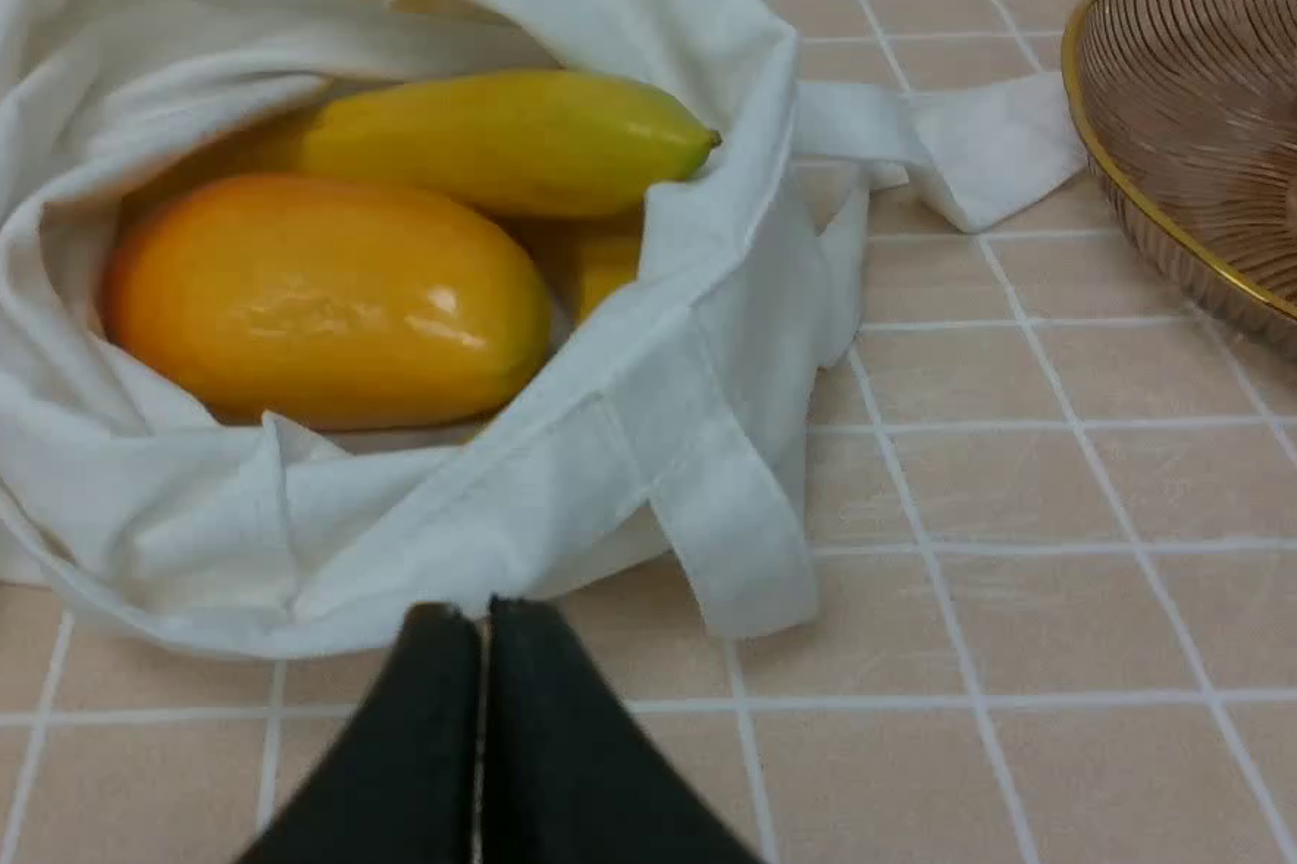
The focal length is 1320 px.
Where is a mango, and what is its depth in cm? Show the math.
Location: (337, 334)
Opposite edges: (102, 283), (551, 325)
Size in pixels = sqrt((551 - 102)^2 + (325 - 283)^2) = 451 px
Actual size: about 9.9 cm
Depth = focal length * actual size / size in pixels = 1320 * 9.9 / 451 = 29.0 cm
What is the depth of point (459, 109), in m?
0.292
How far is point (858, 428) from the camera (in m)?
0.322
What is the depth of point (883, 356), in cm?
34.3
